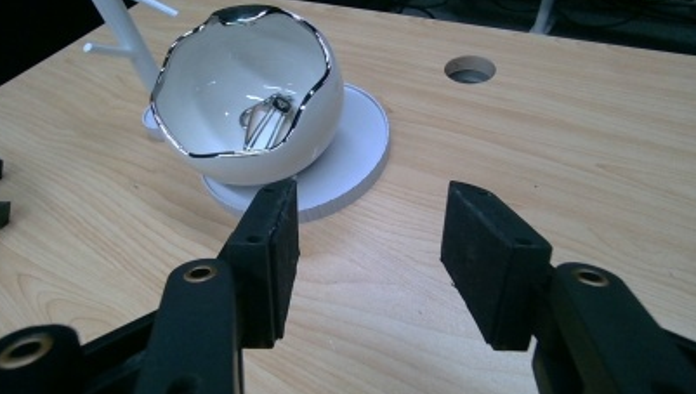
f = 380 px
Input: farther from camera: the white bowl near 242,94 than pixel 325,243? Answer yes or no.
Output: Yes.
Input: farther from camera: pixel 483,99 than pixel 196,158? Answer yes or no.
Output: Yes.
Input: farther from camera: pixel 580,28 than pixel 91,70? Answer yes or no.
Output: Yes.
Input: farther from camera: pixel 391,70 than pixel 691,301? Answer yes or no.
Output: Yes.
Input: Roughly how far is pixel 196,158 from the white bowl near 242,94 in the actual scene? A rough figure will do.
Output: ~10 cm.
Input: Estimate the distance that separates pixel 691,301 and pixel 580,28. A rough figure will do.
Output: ~165 cm.
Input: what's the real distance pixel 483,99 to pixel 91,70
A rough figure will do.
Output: ~49 cm.
